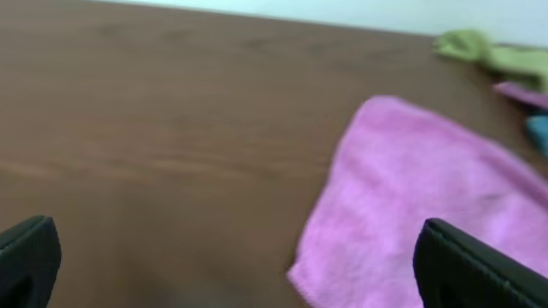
Query: Give the lateral move that would center the gripper on the cloth at [418, 170].
A: left 188 mm B: right 188 mm
Result: B
Query: Could you estimate how far the cloth at [418, 170] is from the camera?
A: 395 mm B: 803 mm C: 1634 mm D: 194 mm
Result: A
